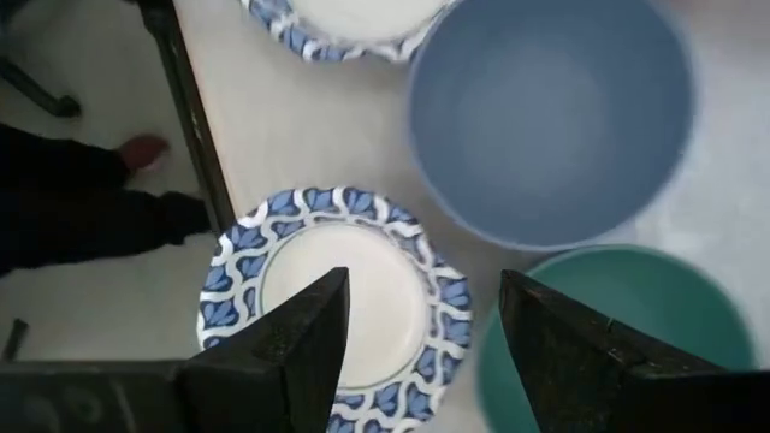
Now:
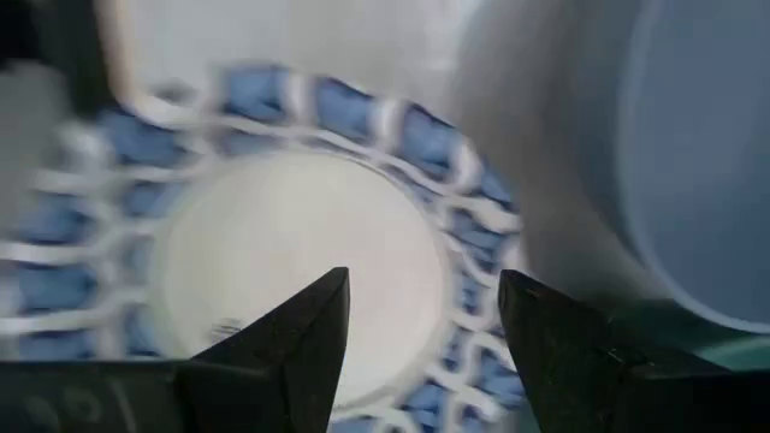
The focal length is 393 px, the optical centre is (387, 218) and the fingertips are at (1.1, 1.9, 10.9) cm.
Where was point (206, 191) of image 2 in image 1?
[274, 258]
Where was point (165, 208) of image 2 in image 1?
[257, 271]
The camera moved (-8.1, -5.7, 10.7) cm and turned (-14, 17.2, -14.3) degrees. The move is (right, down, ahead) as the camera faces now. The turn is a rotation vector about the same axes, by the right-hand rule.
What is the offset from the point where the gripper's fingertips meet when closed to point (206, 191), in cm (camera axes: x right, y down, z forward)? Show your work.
In image 1: (274, 258)
Lens distortion: small
Corrected for the turn = (274, 258) rotated by (14, -17.2, 14.3) degrees = (132, 110)
Disparity in y = 110 - 191 = -81 px
Pixels from centre = 110 - 218 = -108 px
Depth = (focal length × move down - pixels from centre × move ahead) / disparity = (393 × (-5.7) - (-108) × 10.7) / (-81) = (-2240.1 - (-1155.6)) / (-81) = -1084.5 / (-81) = 13.4 cm
Right of the camera = (x - centre x) × depth / focal length = (206 - 387) × 13.4 / 393 = -6.2 cm
Down from the camera = (y - centre y) × depth / focal length = (191 - 218) × 13.4 / 393 = -0.9 cm
From the fingertips = (right, down, depth) - fingertips = (-6.2, -0.9, 13.4) - (1.1, 1.9, 10.9) = (-7.3, -2.8, 2.5) cm
If I closed now, would that point be between the fingertips? no
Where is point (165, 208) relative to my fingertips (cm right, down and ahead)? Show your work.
In image 1: (257, 271)
Lens distortion: small
Corrected for the turn = (257, 271) rotated by (14, -17.2, 14.3) degrees = (107, 119)
Disparity in y = 119 - 208 = -89 px
Pixels from centre = 119 - 218 = -99 px
Depth = (focal length × move down - pixels from centre × move ahead) / disparity = (393 × (-5.7) - (-99) × 10.7) / (-89) = (-2240.1 - (-1059.3)) / (-89) = -1180.8 / (-89) = 13.3 cm
Right of the camera = (x - centre x) × depth / focal length = (165 - 387) × 13.3 / 393 = -7.5 cm
Down from the camera = (y - centre y) × depth / focal length = (208 - 218) × 13.3 / 393 = -0.3 cm
From the fingertips = (right, down, depth) - fingertips = (-7.5, -0.3, 13.3) - (1.1, 1.9, 10.9) = (-8.6, -2.2, 2.4) cm
If I closed now, would that point be between the fingertips? no
